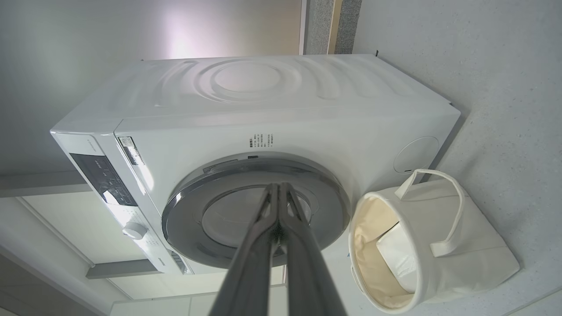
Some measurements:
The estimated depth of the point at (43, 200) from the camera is 1.506 m.
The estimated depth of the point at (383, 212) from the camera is 0.587 m.
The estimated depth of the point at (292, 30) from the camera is 1.182 m.
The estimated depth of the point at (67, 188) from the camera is 1.484 m.
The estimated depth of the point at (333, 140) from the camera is 0.450 m.
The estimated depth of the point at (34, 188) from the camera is 1.437 m.
